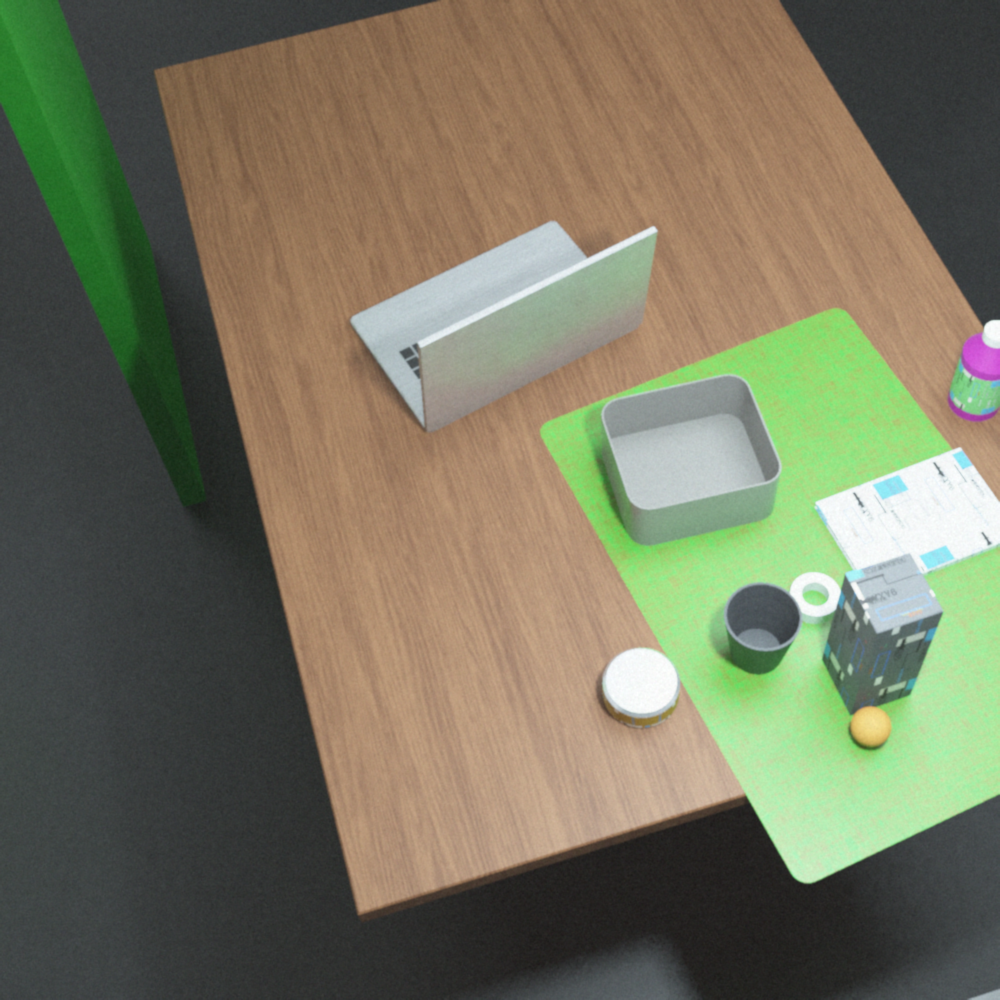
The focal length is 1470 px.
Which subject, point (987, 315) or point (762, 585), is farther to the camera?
point (987, 315)

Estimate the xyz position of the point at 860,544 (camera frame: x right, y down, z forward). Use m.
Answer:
(0.422, 0.052, 1.716)

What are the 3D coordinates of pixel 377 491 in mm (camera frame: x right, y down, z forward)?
(-151, -10, 1811)

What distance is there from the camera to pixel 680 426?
1.832 metres

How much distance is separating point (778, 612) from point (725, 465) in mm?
236

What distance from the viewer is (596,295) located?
1.791 meters

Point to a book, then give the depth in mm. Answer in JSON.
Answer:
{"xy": [916, 515], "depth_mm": 1733}

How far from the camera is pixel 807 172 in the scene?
2.059 metres

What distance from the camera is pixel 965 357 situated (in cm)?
174.7

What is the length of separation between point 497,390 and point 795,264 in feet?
1.483

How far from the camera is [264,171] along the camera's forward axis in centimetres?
212.7

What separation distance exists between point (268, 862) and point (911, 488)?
3.903 ft

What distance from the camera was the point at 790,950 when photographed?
2202 mm

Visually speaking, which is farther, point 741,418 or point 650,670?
point 741,418

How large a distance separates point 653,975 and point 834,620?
86.9 centimetres

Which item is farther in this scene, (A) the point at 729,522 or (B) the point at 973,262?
(B) the point at 973,262

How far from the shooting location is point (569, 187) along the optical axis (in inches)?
81.58

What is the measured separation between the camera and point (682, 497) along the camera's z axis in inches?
69.87

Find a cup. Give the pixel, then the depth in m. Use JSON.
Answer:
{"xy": [761, 626], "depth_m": 1.666}
